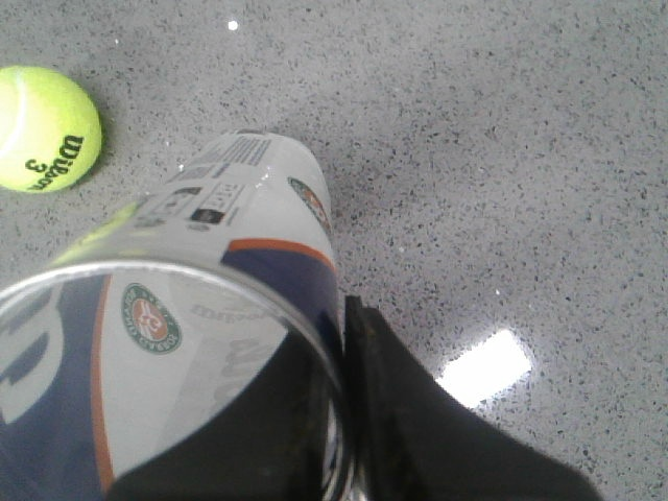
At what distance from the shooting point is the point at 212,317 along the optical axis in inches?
6.49

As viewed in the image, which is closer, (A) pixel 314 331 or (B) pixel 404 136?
(A) pixel 314 331

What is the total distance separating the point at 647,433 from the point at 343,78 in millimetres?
258

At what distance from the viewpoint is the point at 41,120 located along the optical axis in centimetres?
25.9

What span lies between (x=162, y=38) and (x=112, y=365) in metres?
0.246

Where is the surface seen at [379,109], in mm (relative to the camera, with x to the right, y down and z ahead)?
(27, -71, 309)

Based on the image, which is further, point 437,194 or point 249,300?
point 437,194

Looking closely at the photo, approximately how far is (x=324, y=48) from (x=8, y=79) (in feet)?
0.562

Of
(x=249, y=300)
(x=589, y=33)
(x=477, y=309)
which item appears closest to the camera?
(x=249, y=300)

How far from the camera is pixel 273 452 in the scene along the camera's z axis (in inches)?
2.51

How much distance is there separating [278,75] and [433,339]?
183 mm

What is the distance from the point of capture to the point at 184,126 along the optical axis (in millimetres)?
315

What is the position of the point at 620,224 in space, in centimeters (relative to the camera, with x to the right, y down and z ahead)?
(15.9, -0.1, 28.8)

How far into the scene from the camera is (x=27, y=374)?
126 millimetres

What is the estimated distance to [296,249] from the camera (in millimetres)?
120

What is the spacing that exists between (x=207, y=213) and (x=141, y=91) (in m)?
0.237

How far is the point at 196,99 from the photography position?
31.8cm

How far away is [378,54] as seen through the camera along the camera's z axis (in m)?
0.315

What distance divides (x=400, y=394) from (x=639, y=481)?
26.0 cm

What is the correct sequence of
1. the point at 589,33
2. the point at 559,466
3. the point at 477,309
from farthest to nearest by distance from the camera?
the point at 589,33 > the point at 477,309 > the point at 559,466

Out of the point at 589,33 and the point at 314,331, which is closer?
the point at 314,331

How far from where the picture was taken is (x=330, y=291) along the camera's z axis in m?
0.128

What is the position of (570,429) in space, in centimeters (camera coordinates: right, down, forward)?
(12.4, 10.7, 27.2)
